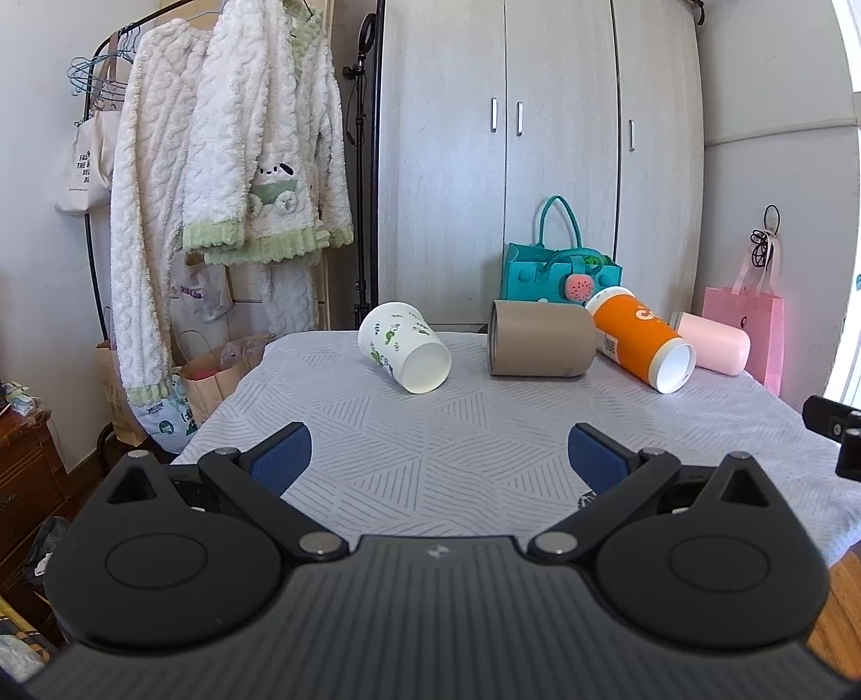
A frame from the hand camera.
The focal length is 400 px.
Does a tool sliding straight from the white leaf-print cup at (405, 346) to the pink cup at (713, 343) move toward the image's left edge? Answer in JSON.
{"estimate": "no"}
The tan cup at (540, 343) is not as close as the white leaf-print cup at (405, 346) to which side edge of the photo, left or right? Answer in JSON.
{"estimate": "left"}
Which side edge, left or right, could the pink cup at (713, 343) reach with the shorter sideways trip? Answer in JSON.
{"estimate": "right"}
